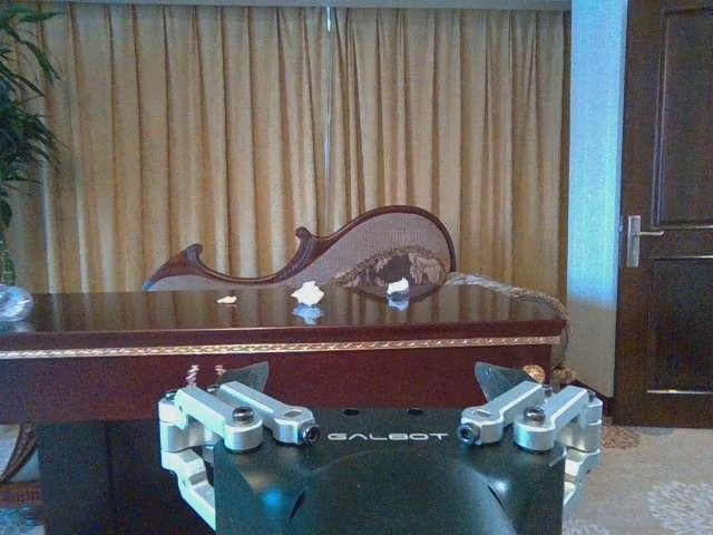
[request] distance camera the spot at pixel (614, 57)
[reply] 2.06 m.
[request] The spot at pixel (614, 57) from the spot at pixel (197, 87), distance?
[reply] 2.30 m.
[request] Along the camera's optical axis, how much farther is the spot at pixel (197, 87) than the spot at pixel (413, 395)?
[reply] 1.96 m.
[request] Distance from camera: which is greater, the spot at pixel (614, 256) or the spot at pixel (169, 54)?
[reply] The spot at pixel (169, 54).
[request] Which sits in front relative to the camera, the spot at pixel (607, 320) or the spot at pixel (76, 97)?
[reply] The spot at pixel (607, 320).
[request] Please compute the straight-line distance between the spot at pixel (413, 395) and the spot at pixel (169, 54).
[reply] 2.76 m.
